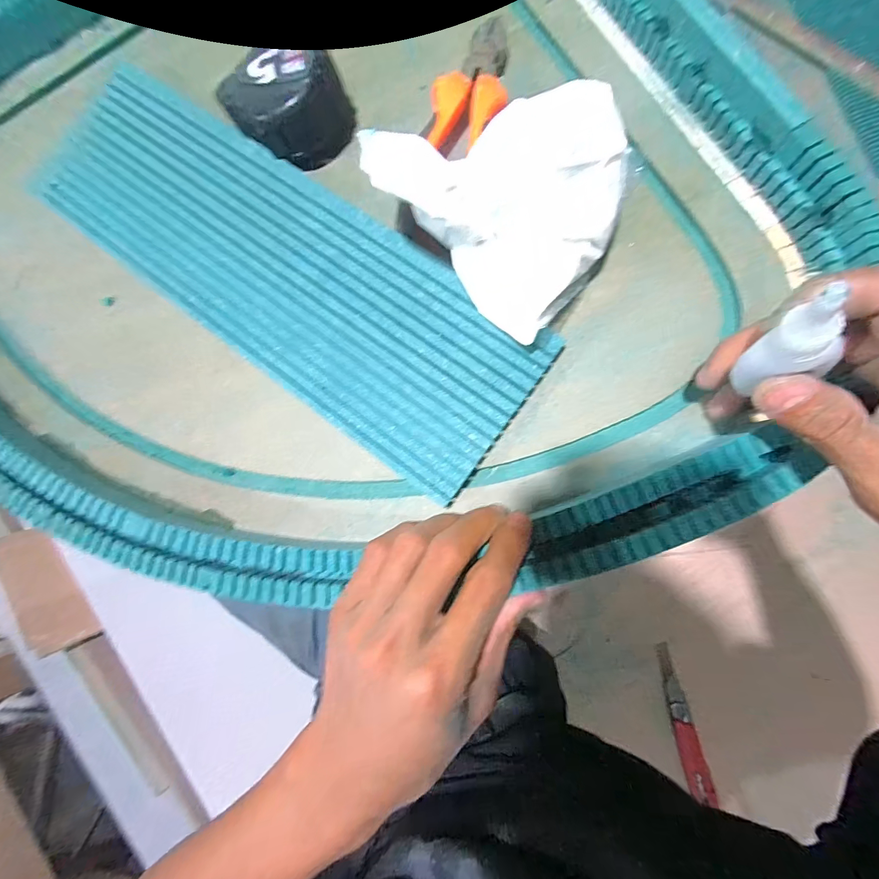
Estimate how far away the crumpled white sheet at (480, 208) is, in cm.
21.9
